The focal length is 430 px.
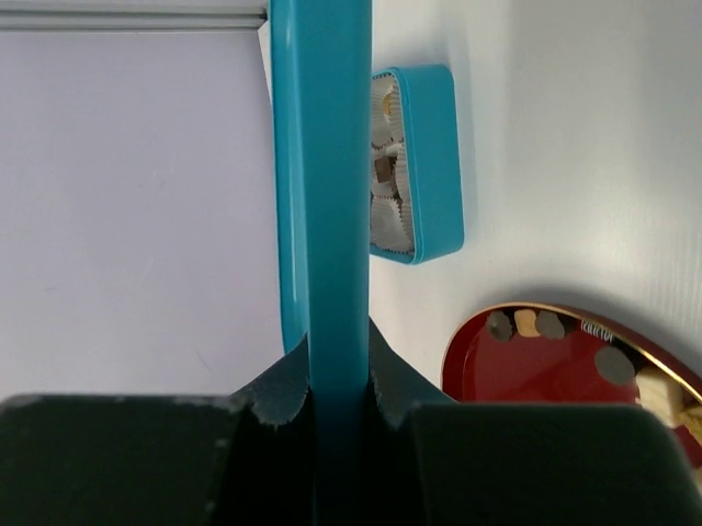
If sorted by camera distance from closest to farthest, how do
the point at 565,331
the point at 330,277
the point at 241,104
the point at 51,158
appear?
the point at 330,277
the point at 565,331
the point at 51,158
the point at 241,104

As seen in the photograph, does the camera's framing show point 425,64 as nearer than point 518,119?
No

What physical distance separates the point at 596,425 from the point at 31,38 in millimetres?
827

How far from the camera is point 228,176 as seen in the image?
78.9 centimetres

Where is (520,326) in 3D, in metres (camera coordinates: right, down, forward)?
(0.146, 0.055, 0.372)

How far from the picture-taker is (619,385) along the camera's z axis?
0.301 m

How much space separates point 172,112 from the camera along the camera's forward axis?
72.3 centimetres

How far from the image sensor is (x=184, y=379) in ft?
2.663

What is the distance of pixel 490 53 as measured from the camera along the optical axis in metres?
0.343

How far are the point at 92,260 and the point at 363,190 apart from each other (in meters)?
0.760

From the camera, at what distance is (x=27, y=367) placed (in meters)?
0.681

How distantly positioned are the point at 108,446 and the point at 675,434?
0.143 ft

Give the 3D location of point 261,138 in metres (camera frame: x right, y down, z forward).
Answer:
(-0.171, -0.233, 0.807)

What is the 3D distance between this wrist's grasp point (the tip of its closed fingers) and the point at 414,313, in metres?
0.404

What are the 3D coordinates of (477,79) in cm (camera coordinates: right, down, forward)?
(10.6, -15.5, 36.2)

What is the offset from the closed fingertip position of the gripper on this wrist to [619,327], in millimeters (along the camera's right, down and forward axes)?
(190, 27, 149)

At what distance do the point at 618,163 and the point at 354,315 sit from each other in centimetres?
27.5

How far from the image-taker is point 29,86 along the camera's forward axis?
2.041 feet

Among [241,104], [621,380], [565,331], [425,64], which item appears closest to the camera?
[621,380]

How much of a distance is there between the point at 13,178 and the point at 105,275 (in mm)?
192

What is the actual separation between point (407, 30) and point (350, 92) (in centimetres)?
40.8

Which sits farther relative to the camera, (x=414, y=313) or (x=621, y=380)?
(x=414, y=313)

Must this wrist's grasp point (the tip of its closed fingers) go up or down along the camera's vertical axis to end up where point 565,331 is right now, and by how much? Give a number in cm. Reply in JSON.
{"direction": "down", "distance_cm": 3.5}

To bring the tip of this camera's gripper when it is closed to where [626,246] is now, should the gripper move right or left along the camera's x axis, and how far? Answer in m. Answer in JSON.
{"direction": "right", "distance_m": 0.189}

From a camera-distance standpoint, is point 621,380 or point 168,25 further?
point 168,25

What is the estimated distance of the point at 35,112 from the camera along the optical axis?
631 millimetres

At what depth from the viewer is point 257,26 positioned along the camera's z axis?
0.758 m
